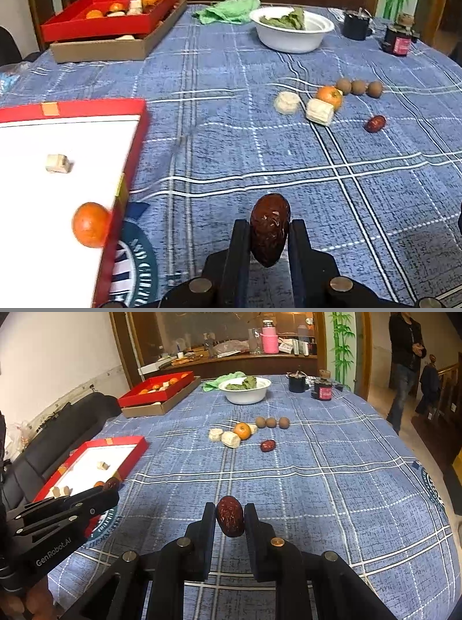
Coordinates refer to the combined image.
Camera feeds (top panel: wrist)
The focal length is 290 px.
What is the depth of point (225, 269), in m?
0.087
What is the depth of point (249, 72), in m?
0.406
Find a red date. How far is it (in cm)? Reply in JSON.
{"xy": [269, 229], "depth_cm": 11.6}
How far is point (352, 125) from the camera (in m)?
0.334
